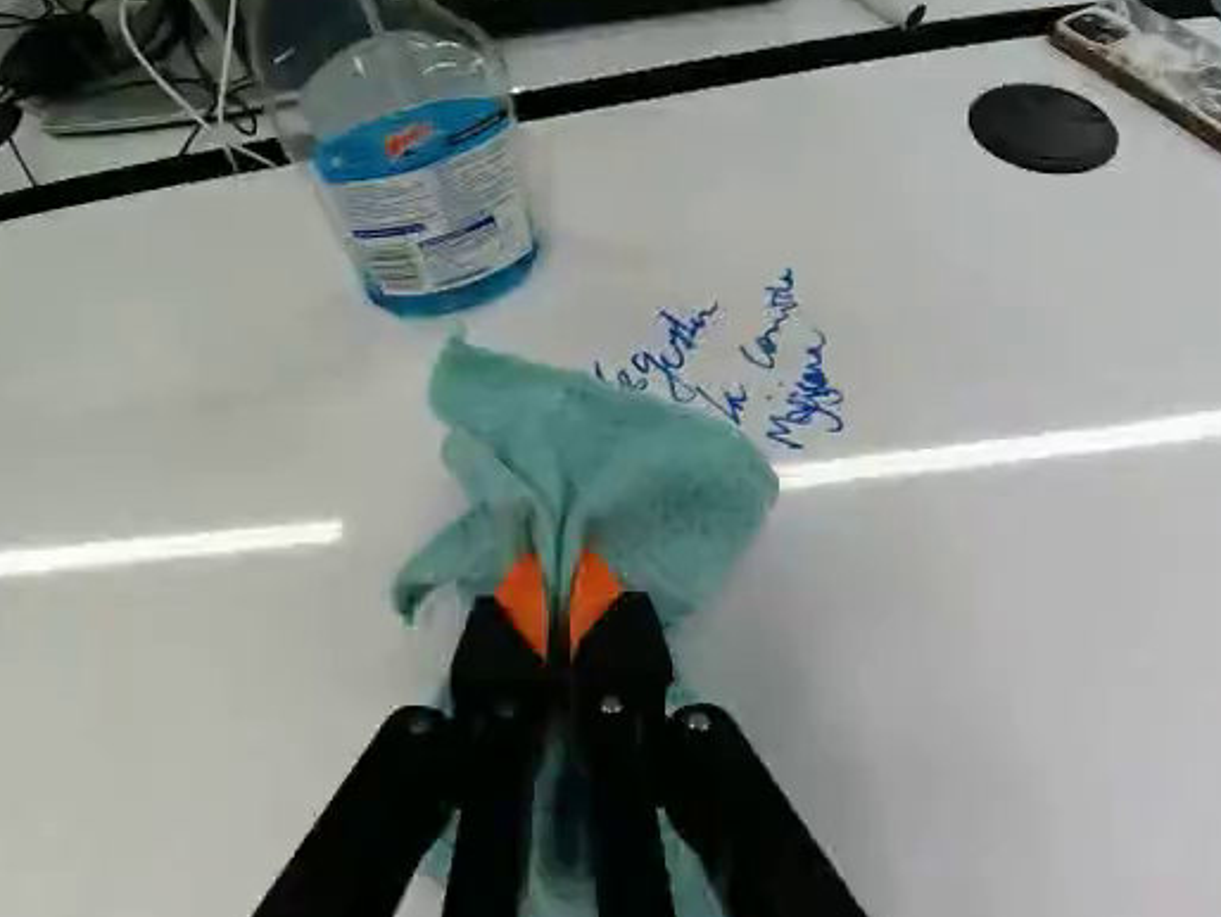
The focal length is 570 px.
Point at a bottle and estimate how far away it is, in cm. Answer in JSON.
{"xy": [402, 124], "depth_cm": 24.9}
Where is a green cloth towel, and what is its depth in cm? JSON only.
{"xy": [566, 459], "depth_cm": 16.3}
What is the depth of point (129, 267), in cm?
39.8
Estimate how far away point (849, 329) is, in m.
0.316
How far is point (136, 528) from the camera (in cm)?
30.9
